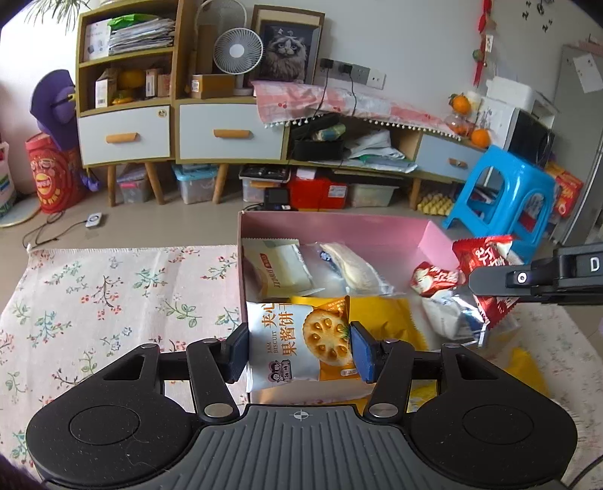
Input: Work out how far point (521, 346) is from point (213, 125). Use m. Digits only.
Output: 0.967
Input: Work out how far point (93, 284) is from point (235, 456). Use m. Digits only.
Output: 0.284
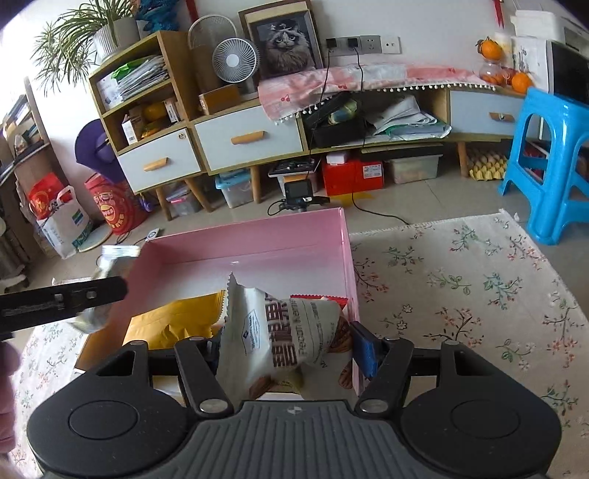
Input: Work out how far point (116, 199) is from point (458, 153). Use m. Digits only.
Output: 1.561
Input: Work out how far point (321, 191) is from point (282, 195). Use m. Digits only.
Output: 0.166
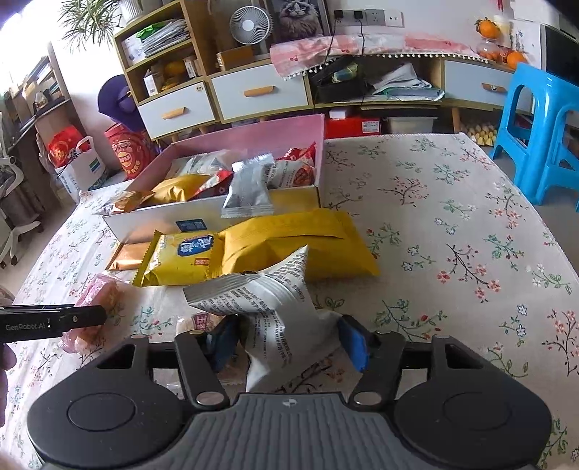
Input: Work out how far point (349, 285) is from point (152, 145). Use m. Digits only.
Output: 1.469
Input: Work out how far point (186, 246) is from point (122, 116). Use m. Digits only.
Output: 1.280
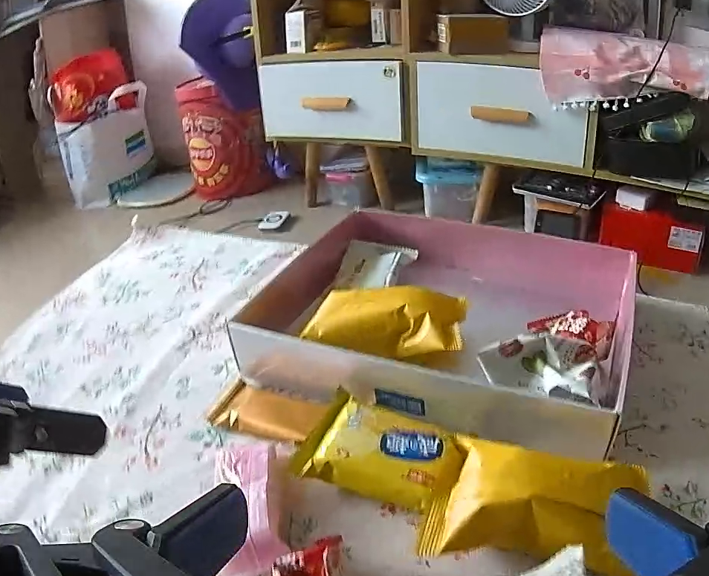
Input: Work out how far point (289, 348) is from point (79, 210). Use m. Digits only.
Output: 1.694
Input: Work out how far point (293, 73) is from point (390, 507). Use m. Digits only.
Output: 1.139
